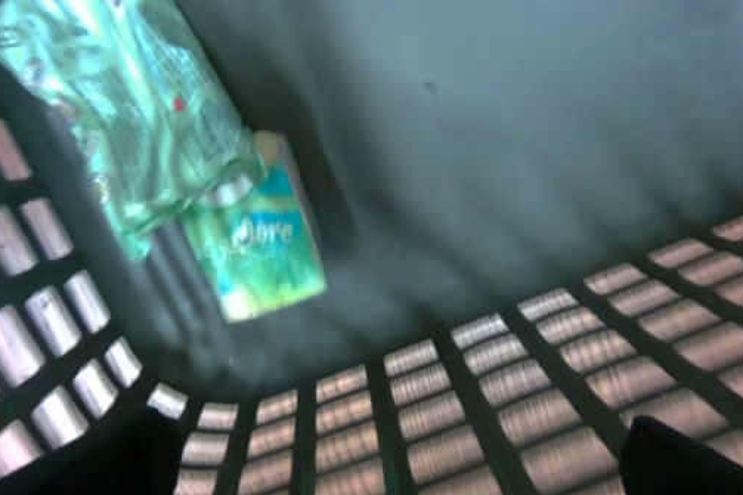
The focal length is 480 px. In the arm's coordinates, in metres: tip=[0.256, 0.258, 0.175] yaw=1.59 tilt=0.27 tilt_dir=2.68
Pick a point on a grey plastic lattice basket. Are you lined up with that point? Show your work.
Grey plastic lattice basket: pixel (458, 436)
Spot straight below the gripper: (355, 267)
Error right in the picture ≈ 0.033 m
Error up in the picture ≈ -0.045 m
Picture right, in the arm's axes = (cos(yaw), sin(yaw)) = (cos(1.59), sin(1.59)) = (-0.019, 1.000)
Picture up, in the arm's axes = (-sin(yaw), cos(yaw)) = (-1.000, -0.019)
Move = error right · picture right + error up · picture up = 0.033 · (-0.019, 1.000) + (-0.045) · (-1.000, -0.019) = (0.044, 0.034) m
Target = tip + move = (0.256, 0.258) + (0.044, 0.034) = (0.300, 0.292) m
Distance to move = √(0.044² + 0.034²) = 0.056 m
Lined up (within 0.02 m)? 0.056 ≥ 0.02, so no
